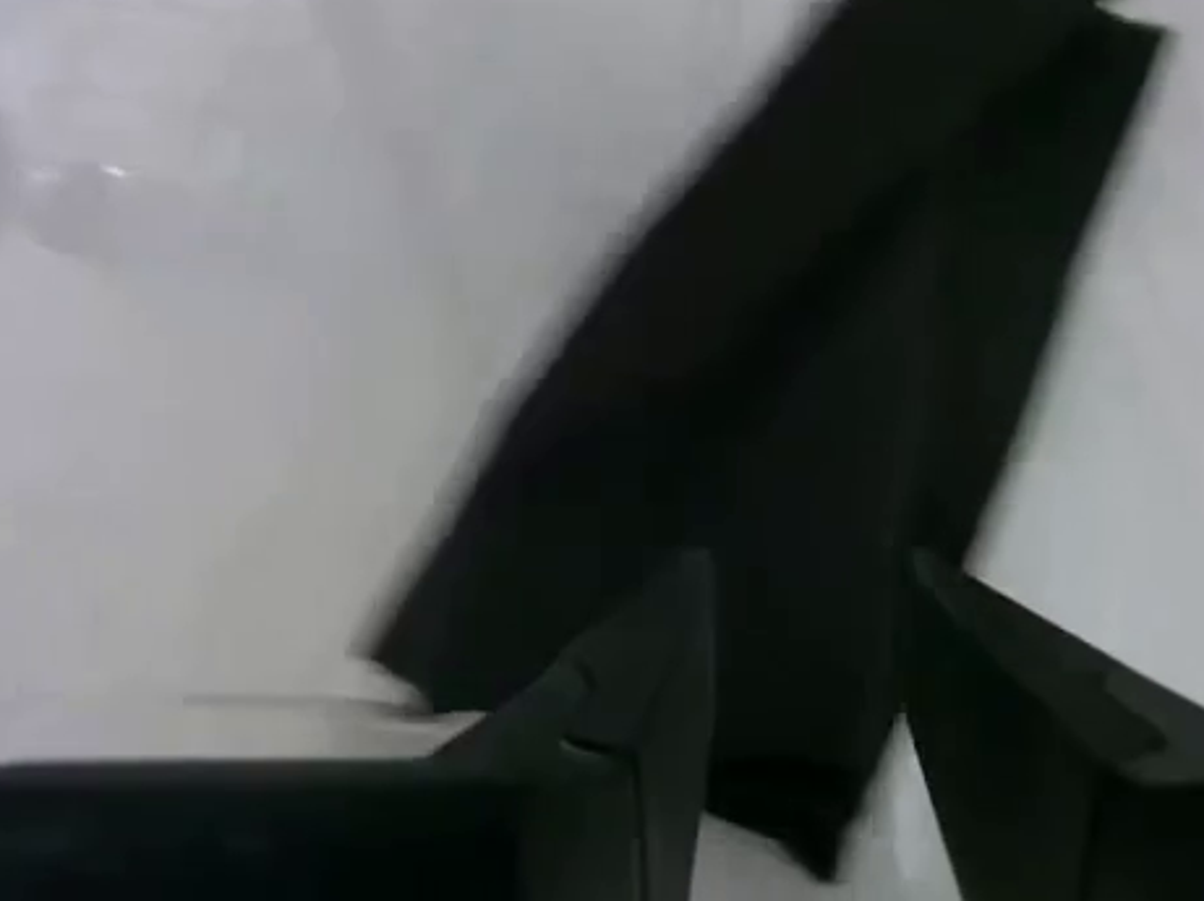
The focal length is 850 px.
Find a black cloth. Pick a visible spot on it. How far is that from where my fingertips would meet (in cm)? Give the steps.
Where the fingertips would meet: pixel (805, 579), depth ≈ 10.9 cm
Black cloth: pixel (769, 408), depth ≈ 17.2 cm
Ahead = object depth - fingertip depth = 17.2 - 10.9 = 6.3 cm
Right of the fingertips ≈ -0.1 cm
Down from the fingertips ≈ -2.4 cm
Total distance = √(ahead² + right² + down²) = √(6.3² + (-0.1)² + (-2.4)²) = 6.7 cm
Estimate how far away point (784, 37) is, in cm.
22.2
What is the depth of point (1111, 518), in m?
0.164
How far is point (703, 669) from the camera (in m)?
0.084
